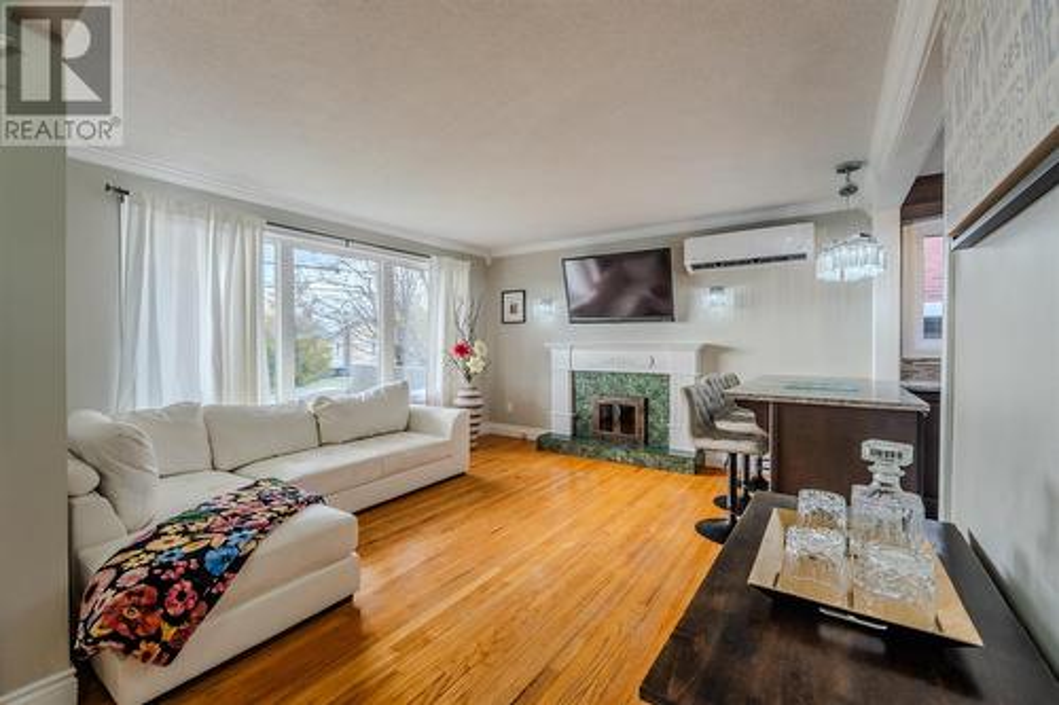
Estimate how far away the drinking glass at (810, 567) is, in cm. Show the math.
Opposite edges: (834, 529), (835, 599)
Actual size ≈ 13.5 cm
Size in pixels = √((835 - 834)² + (599 - 529)²) = 70 px
Focal length ≈ 470 px
Depth = focal length × actual size / size in pixels = 470 × 13.5 / 70 = 90.6 cm
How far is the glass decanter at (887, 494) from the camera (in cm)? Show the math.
Opposite edges: (878, 439), (894, 545)
Actual size ≈ 22.8 cm
Size in pixels = √((894 - 878)² + (545 - 439)²) = 107 px
Depth = focal length × actual size / size in pixels = 470 × 22.8 / 107 = 100.1 cm
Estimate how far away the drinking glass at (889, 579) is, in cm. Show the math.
Opposite edges: (859, 546), (934, 626)
Actual size ≈ 19.1 cm
Size in pixels = √((934 - 859)² + (626 - 546)²) = 110 px
Depth = focal length × actual size / size in pixels = 470 × 19.1 / 110 = 81.6 cm
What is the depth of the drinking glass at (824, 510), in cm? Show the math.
Opposite edges: (796, 510), (846, 510)
Actual size ≈ 11.5 cm
Size in pixels = 846 - 796 = 50 px
Depth = focal length × actual size / size in pixels = 470 × 11.5 / 50 = 108.1 cm
